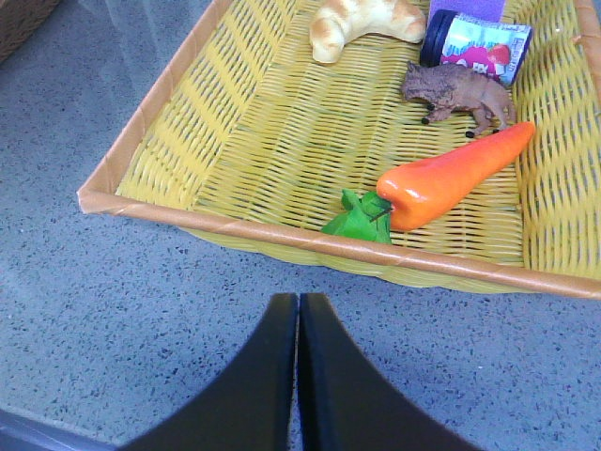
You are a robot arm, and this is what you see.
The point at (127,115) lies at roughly 16 inches from the camera.
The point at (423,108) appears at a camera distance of 15 inches.
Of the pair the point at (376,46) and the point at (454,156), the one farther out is the point at (376,46).
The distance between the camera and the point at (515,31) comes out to 14 inches.
